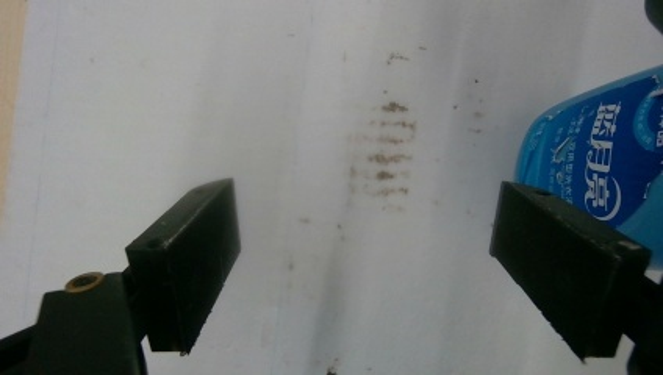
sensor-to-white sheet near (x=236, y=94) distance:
23.0 cm
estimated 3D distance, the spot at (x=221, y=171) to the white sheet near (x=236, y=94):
5.3 cm
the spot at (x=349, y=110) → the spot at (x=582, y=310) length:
17.8 cm
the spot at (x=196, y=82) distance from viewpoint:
23.1 cm
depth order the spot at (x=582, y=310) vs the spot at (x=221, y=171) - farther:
the spot at (x=221, y=171)
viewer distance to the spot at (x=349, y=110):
22.5 cm
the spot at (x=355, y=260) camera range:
22.3 cm
